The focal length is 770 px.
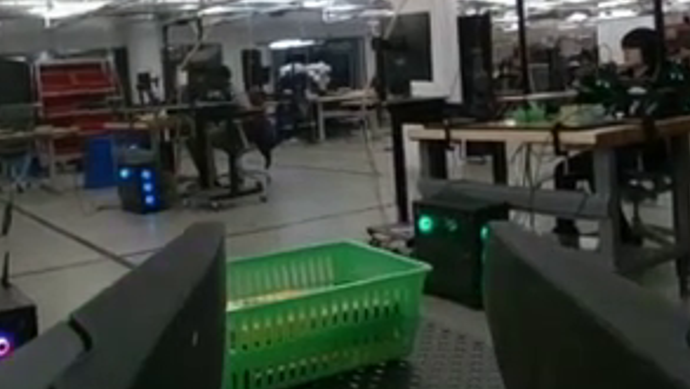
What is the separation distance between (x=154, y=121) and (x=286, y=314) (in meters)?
5.341

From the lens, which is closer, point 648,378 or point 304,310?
point 648,378

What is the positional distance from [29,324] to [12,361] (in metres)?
2.726

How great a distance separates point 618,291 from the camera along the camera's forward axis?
86 millimetres

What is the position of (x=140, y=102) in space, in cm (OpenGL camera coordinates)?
(-154.6, 69.3, -564.2)

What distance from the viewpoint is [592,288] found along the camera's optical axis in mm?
86

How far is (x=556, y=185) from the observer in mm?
3626

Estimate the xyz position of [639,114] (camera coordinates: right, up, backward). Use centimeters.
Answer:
(130.6, 36.4, -349.0)

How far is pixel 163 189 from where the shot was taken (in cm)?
559.4

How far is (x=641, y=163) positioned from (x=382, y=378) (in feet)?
11.075

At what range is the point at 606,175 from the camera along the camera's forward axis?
3346mm

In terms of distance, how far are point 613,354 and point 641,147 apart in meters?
3.680

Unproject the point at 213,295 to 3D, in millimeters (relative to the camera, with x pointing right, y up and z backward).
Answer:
(-16, -12, -90)

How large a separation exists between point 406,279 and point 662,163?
341.9 cm

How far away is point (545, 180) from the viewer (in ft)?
12.351

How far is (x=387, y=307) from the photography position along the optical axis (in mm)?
469

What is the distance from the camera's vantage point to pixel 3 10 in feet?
17.472

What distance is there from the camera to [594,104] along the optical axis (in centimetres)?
363.8
